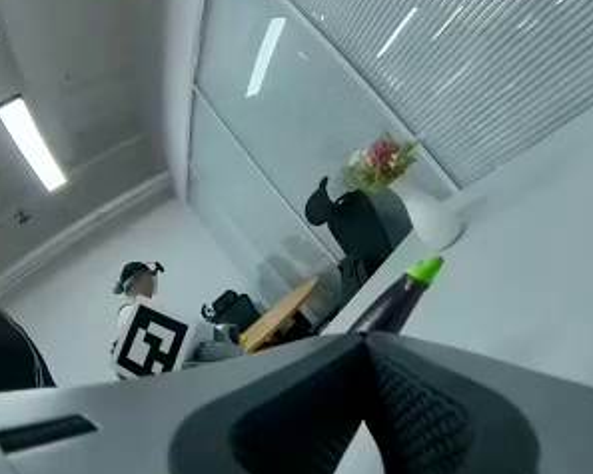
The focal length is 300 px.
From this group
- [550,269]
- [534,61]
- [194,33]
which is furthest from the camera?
[194,33]

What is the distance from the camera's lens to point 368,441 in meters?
0.356

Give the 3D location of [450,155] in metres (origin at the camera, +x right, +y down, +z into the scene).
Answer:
(0.554, -0.294, 0.973)

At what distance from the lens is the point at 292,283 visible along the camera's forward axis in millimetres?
2920

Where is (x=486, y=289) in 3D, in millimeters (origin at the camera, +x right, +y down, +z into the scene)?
(282, 88, 402)

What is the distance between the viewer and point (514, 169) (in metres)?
0.688

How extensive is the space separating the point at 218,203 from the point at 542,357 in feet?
10.279

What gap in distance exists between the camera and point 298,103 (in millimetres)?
1421

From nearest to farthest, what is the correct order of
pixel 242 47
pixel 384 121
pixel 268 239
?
pixel 384 121, pixel 242 47, pixel 268 239

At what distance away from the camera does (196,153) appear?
285.6cm

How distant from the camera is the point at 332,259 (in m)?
2.081

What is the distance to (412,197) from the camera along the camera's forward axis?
2.208 ft

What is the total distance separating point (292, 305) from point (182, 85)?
1.871 meters

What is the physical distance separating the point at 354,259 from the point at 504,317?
3.538 feet

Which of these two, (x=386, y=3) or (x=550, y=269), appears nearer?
(x=550, y=269)

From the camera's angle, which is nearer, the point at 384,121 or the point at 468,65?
the point at 468,65

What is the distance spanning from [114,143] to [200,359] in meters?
4.443

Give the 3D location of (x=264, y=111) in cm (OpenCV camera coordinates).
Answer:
(-20.5, -71.6, 167.9)

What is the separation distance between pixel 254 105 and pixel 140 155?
3000 millimetres

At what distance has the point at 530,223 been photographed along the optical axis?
419 millimetres

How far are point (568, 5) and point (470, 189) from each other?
649 millimetres

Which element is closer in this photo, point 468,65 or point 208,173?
point 468,65

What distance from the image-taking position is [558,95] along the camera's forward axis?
575 millimetres
